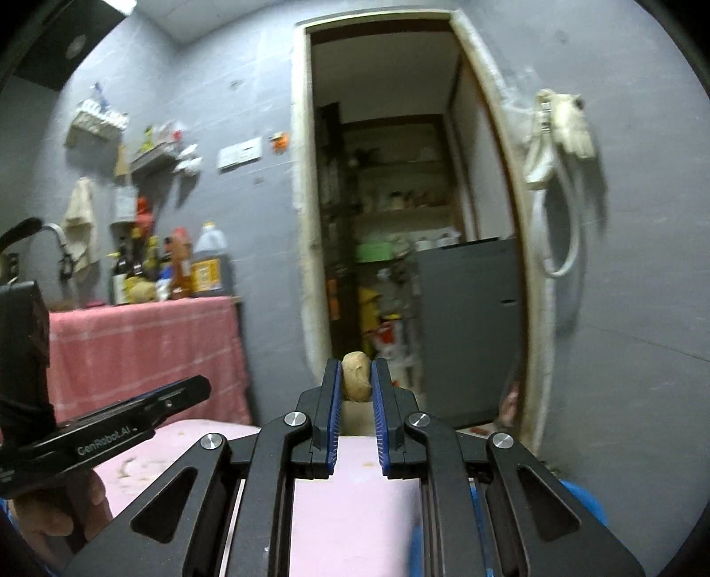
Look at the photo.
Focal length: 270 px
depth to the red cloth located at (x=147, y=351) - 0.428 m
nearer item, the open doorway located at (x=400, y=222) vs the grey cabinet located at (x=471, y=329) - the grey cabinet
distance camera to the surface at (x=259, y=197) - 0.816 m
the surface at (x=549, y=236) z distance from camera - 0.659 m
farther of the surface at (x=338, y=500) and the surface at (x=212, y=300) - the surface at (x=212, y=300)
the surface at (x=401, y=248) depth beyond the surface at (x=302, y=164) - 1.126 m
the surface at (x=549, y=236) to the open doorway located at (x=400, y=222) straight line - 1.444 m
the surface at (x=214, y=106) camera range - 0.834 m
